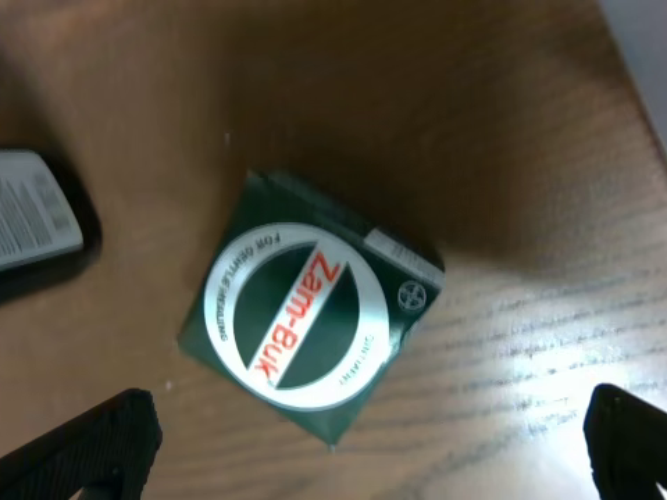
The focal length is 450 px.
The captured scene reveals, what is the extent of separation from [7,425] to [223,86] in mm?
184

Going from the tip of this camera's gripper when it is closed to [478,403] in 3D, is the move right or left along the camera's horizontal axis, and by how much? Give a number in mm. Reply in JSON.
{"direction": "right", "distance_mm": 44}

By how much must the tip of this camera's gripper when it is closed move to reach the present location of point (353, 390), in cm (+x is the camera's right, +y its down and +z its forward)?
(0.1, 0.7, 3.5)

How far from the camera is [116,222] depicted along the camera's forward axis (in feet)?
0.563

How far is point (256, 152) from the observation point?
5.94 inches

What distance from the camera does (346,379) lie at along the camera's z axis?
129 millimetres

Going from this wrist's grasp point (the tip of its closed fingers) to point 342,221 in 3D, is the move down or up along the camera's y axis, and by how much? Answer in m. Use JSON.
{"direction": "up", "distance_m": 0.042}

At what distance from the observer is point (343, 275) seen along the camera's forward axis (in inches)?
4.86

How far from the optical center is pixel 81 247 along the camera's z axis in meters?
0.162

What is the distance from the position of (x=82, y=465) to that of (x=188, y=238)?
0.099 m

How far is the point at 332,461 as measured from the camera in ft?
0.558

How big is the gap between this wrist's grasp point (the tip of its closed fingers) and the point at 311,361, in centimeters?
3.7

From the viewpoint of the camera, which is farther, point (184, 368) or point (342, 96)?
point (184, 368)

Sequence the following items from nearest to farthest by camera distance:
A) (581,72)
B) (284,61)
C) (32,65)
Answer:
(581,72)
(284,61)
(32,65)

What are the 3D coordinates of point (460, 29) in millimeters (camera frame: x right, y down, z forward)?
(36, -63, 127)

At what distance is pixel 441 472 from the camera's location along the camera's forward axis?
0.522ft

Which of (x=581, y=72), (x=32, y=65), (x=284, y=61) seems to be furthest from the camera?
(x=32, y=65)

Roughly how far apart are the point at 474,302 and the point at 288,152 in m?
0.077

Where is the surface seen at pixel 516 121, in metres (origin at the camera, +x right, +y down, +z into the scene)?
(0.053, -0.037, 0.128)

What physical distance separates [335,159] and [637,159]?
8.8 cm

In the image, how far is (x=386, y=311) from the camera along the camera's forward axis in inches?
4.82

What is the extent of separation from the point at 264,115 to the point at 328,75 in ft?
0.081

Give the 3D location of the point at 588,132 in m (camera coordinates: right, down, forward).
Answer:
(0.072, -0.033, 0.123)

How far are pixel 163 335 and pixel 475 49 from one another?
0.487 feet

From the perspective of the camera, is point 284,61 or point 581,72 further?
point 284,61

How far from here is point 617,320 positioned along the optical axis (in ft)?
0.432
